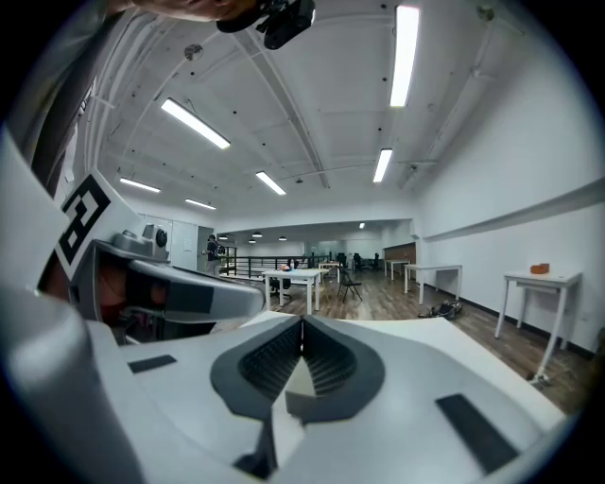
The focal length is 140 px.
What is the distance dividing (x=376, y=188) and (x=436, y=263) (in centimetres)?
279.2

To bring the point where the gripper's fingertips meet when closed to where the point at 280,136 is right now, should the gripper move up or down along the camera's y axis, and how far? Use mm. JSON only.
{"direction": "up", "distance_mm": 2385}

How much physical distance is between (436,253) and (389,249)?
2204mm

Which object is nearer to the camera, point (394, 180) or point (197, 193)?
point (394, 180)

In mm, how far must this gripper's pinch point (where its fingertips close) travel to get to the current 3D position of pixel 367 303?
3082

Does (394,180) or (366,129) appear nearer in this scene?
(366,129)

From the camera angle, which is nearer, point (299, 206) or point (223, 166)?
point (223, 166)

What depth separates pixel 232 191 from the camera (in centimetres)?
487.8

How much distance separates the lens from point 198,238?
16.125ft

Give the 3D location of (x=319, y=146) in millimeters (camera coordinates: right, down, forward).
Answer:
(336, -2190, 2790)

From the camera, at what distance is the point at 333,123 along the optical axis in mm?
2139

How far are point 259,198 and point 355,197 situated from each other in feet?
11.618

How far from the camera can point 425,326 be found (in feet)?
1.275

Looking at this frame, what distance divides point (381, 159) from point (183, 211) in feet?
20.506

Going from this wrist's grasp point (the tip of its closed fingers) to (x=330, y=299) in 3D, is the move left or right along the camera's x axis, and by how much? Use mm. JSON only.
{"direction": "right", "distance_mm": 608}

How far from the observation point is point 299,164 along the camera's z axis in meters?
3.583

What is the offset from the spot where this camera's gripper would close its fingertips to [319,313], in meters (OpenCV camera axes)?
(0.271, 1.125, 2.239)

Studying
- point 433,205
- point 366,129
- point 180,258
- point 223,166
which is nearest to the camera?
point 366,129

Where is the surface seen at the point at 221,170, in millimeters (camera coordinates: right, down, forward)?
(-2423, -2218, 3595)

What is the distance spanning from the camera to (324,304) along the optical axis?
8.977 feet

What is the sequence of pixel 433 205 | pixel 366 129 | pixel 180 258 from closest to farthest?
pixel 366 129 < pixel 433 205 < pixel 180 258

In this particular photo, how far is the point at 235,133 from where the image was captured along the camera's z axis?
7.820ft

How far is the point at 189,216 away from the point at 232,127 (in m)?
3.917

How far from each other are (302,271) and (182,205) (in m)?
5.176

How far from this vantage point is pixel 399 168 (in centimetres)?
306.7

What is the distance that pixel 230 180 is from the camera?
4.107m

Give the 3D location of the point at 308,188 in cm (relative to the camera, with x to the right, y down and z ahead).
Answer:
(16.6, -199.0, 476.7)
